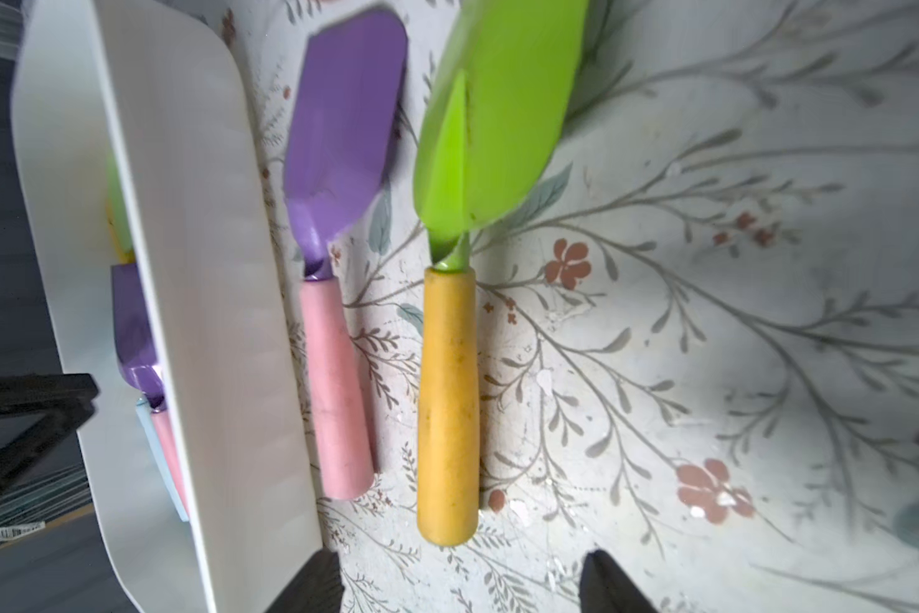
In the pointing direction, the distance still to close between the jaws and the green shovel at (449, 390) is 6 cm.
